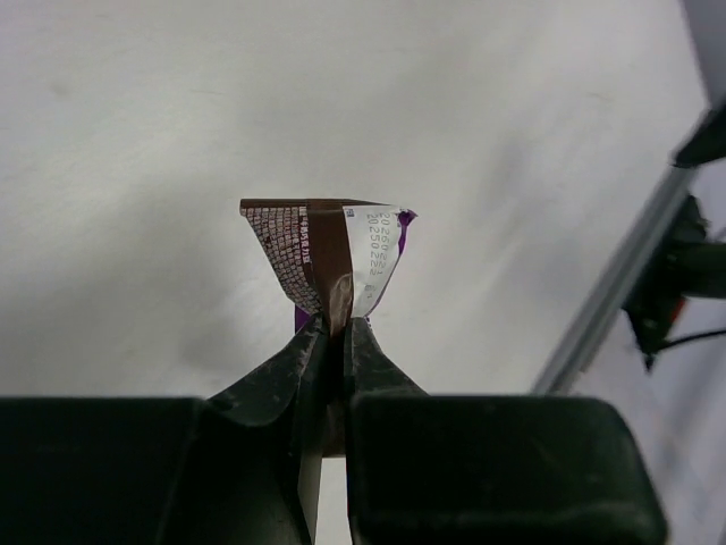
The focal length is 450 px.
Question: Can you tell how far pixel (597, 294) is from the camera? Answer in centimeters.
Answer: I'd estimate 42.7 cm.

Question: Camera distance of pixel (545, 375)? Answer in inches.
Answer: Depth: 15.1 in.

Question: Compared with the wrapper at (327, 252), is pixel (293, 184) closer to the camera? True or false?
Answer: false

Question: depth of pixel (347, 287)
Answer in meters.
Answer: Around 0.137 m.

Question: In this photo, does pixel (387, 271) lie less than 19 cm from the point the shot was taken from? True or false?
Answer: true

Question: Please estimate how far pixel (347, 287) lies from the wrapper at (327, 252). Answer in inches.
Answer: They're about 0.5 in apart.

